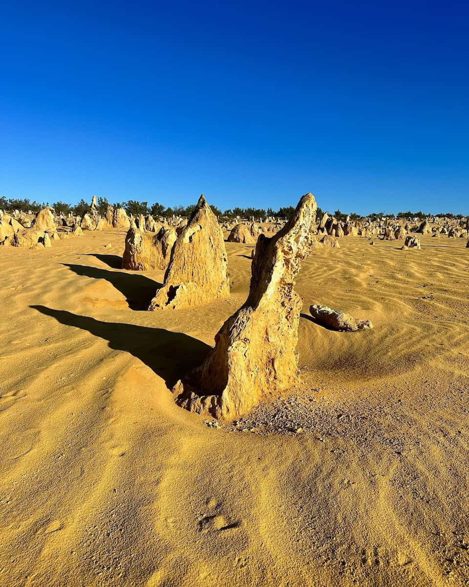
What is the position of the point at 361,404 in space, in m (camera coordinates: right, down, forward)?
(1.15, 1.00, 3.26)

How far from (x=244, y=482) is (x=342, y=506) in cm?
59

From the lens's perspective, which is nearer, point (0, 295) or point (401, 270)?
point (0, 295)

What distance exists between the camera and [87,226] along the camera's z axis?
21188 millimetres

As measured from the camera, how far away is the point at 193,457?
247cm

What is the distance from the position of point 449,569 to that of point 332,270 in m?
8.08

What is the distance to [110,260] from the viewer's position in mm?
10461

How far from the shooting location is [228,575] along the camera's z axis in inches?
65.3

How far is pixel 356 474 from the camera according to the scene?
7.69ft

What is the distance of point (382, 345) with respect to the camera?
182 inches

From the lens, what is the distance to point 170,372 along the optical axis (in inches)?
148

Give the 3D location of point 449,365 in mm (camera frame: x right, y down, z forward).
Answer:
(2332, 783, 3932)

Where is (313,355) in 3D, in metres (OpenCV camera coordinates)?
(1.02, 0.81, 4.69)

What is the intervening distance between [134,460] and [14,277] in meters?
6.97

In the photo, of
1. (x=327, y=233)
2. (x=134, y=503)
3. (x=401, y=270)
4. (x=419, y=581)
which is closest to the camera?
(x=419, y=581)

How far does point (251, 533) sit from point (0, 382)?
2751 mm

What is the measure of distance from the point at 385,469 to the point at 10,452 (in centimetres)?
251

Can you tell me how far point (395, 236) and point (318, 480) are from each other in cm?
2072

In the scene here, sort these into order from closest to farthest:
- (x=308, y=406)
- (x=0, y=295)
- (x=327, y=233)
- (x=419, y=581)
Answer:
(x=419, y=581) < (x=308, y=406) < (x=0, y=295) < (x=327, y=233)

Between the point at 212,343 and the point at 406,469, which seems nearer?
the point at 406,469

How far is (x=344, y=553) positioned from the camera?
1.80 meters

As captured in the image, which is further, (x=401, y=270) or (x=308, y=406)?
(x=401, y=270)

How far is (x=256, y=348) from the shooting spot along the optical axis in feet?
11.3
